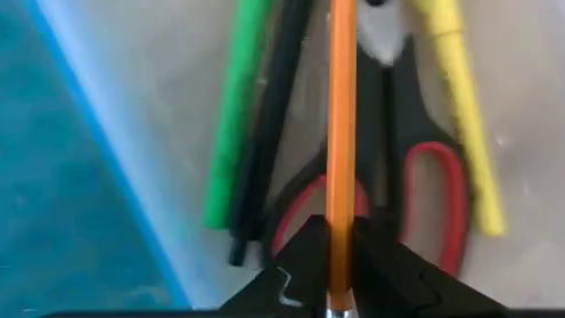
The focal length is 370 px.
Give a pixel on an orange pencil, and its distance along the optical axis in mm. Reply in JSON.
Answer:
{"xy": [338, 95], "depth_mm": 93}

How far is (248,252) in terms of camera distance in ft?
0.41

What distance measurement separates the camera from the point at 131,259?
0.13 metres

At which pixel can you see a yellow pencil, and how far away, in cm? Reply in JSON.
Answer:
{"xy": [456, 84], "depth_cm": 12.5}

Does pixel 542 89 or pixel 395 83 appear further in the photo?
pixel 542 89

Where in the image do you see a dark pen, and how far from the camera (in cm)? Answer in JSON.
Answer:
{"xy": [273, 130], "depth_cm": 11.9}

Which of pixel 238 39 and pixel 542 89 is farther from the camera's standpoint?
pixel 542 89

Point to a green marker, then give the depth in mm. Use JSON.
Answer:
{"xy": [236, 107], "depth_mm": 118}

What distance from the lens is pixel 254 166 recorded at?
12.0 centimetres

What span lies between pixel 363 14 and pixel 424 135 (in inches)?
1.75

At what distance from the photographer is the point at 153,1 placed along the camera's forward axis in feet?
0.41

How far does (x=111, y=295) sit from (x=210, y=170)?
0.185 feet

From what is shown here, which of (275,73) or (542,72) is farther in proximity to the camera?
(542,72)

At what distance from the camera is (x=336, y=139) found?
93 millimetres

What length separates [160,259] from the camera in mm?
132

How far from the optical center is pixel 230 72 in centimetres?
11.8

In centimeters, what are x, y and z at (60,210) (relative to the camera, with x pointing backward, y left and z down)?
(-12.9, 7.5, 1.7)

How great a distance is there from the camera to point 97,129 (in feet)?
0.42

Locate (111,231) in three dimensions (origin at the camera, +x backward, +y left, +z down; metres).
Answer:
(-0.130, 0.059, 0.025)

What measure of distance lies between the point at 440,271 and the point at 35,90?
13.3 cm

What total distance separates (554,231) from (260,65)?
0.445ft
